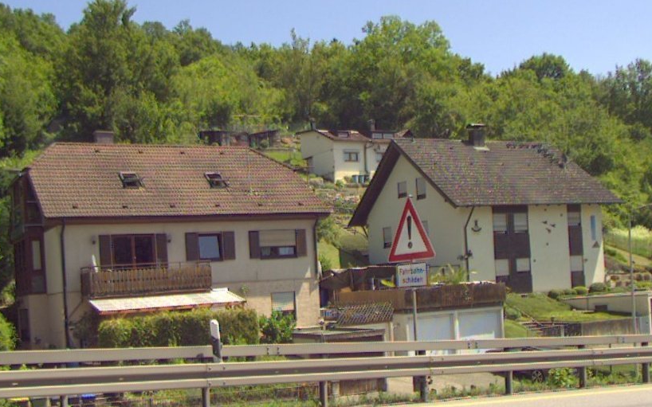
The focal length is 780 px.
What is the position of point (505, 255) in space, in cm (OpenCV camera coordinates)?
(1130, 327, 5152)

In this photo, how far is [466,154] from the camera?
180ft

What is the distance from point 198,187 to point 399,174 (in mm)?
22194

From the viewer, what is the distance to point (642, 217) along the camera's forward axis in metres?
83.2

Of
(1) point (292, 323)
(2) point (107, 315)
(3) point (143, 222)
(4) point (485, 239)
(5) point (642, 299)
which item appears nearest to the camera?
(2) point (107, 315)

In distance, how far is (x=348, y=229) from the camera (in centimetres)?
6066

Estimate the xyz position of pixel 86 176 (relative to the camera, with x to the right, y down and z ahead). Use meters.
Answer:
(-10.35, -1.15, 33.29)

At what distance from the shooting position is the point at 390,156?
182ft

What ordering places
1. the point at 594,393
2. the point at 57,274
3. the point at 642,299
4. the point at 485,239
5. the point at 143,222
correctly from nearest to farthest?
1. the point at 594,393
2. the point at 57,274
3. the point at 143,222
4. the point at 642,299
5. the point at 485,239

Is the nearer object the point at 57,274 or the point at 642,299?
the point at 57,274

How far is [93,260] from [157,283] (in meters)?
2.73

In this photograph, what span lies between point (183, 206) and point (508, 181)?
26.2m

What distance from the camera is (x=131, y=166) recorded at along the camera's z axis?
35.1 m

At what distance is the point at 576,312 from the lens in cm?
4253

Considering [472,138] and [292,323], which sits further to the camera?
[472,138]

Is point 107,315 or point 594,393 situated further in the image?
point 107,315

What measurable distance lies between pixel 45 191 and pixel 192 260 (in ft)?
22.2

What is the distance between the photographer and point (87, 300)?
3096cm

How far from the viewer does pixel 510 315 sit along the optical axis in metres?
43.6

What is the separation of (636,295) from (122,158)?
28884 millimetres

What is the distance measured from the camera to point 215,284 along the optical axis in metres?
32.5

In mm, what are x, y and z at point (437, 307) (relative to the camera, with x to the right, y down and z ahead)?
(5319, 4863, 38722)

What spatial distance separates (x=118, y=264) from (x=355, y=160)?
52493 millimetres
